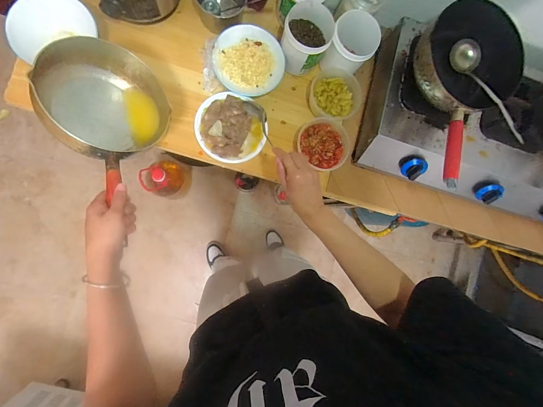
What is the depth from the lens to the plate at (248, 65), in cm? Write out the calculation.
Edge pixels: (211, 60), (285, 60)
Real span across the line of sight: about 17.7 cm
Span in the image = 285 - 211 = 74 px
Focal length: about 270 px
Depth = focal length * real span / span in the image = 270 * 17.7 / 74 = 64.6 cm
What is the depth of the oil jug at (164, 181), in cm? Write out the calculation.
Edge pixels: (137, 178), (191, 178)
Real span across the line of sight: about 23.1 cm
Span in the image = 191 - 137 = 54 px
Depth = focal length * real span / span in the image = 270 * 23.1 / 54 = 115.5 cm
